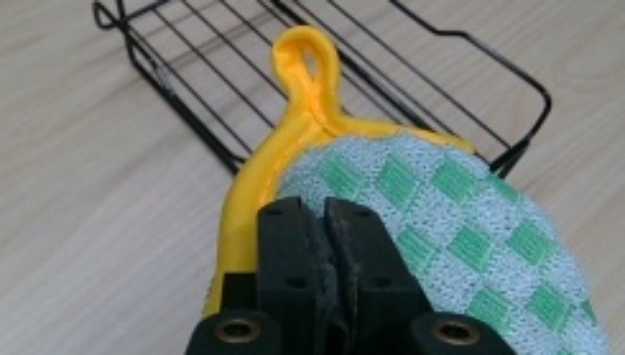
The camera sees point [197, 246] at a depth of 27.2 centimeters.
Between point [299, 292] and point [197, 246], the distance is 20.1 centimeters.
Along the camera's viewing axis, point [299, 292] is 7.9 centimeters out.
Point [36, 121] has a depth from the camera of 30.1 centimeters.
